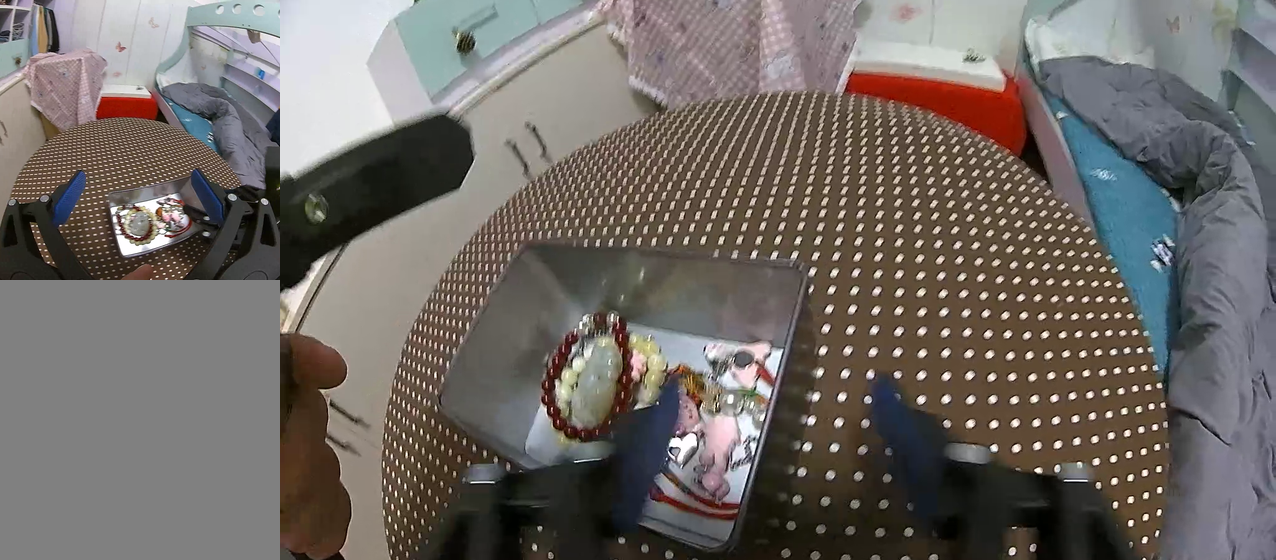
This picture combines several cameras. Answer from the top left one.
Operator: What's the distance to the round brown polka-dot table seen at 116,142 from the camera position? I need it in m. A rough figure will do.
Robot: About 0.33 meters.
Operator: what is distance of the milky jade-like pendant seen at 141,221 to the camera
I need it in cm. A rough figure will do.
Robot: It's 19 centimeters away.
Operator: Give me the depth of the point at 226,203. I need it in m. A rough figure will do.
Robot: Its depth is about 0.06 meters.
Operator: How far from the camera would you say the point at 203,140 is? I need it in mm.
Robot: Looks like 877 millimeters.
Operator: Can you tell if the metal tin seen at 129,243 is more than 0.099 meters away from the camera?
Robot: yes
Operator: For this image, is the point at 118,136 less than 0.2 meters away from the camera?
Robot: no
